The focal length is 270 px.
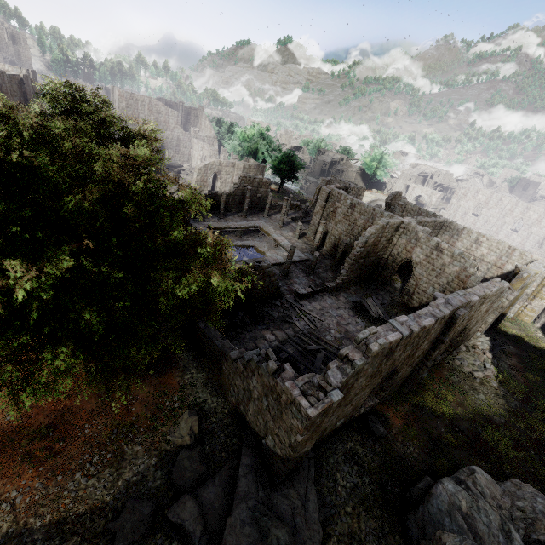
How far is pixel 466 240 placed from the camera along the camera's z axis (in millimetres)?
29781

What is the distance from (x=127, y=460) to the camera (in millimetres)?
11070

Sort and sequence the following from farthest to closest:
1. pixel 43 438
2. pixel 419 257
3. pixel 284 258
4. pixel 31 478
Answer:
1. pixel 284 258
2. pixel 419 257
3. pixel 43 438
4. pixel 31 478

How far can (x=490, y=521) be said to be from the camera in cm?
973

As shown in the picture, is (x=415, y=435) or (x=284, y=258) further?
(x=284, y=258)

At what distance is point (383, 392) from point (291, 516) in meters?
7.31

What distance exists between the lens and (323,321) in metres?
20.9

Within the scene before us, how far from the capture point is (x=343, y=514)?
10688 mm

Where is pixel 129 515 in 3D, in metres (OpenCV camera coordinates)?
(-4.94, 8.43, 9.45)

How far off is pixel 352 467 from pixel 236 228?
25984 millimetres

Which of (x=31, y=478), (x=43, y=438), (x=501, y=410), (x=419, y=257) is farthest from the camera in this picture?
(x=419, y=257)

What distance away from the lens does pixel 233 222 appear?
110 ft

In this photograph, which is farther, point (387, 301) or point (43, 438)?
point (387, 301)

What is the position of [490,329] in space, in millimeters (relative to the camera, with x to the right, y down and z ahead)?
(19801, 5211, 24703)

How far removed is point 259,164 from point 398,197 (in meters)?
24.7

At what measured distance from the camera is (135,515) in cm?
945

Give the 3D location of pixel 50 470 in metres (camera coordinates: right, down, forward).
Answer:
(-8.43, 7.53, 10.36)

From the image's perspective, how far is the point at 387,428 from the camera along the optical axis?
1425cm

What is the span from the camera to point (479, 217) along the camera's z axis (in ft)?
202

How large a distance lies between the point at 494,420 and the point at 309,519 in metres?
12.9

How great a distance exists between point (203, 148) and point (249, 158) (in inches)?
448

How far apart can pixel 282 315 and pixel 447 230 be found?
77.9 ft

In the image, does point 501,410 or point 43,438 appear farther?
point 501,410
